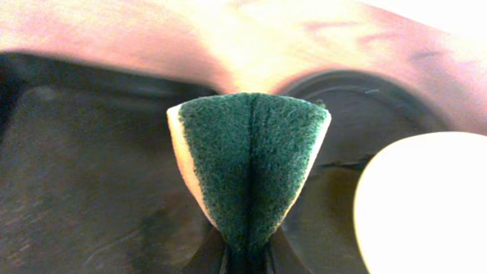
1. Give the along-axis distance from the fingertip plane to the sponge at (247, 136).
0.6 cm.
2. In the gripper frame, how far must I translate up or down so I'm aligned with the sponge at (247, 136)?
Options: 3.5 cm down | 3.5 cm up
3.5 cm up
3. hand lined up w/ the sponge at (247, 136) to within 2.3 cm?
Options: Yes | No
No
